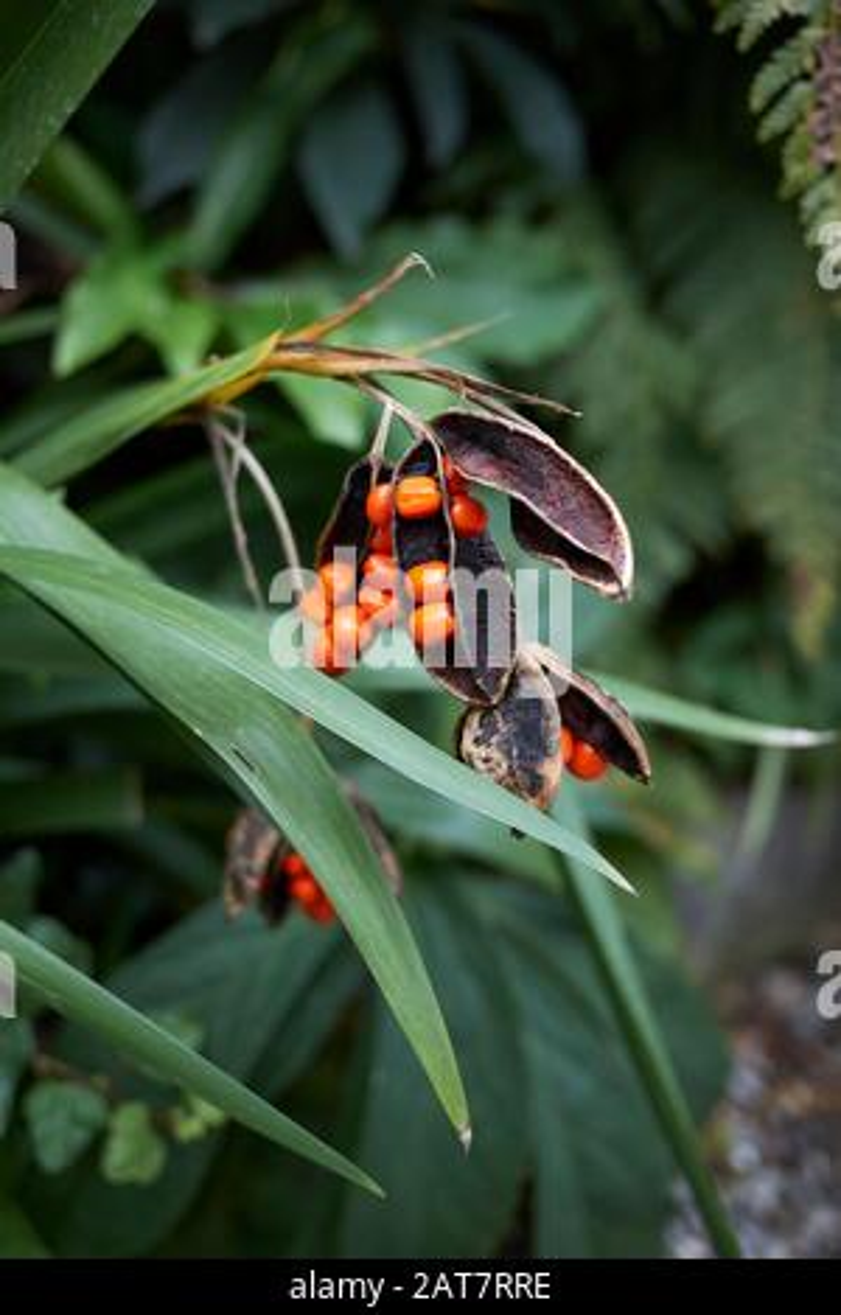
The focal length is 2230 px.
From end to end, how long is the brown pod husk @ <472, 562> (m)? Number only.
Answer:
0.046
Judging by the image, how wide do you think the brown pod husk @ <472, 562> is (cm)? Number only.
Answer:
1.8
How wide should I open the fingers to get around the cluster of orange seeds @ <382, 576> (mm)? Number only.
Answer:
24
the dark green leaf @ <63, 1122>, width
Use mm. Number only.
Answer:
17
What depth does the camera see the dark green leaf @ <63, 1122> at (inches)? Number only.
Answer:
18.9
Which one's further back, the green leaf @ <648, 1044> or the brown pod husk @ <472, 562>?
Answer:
green leaf
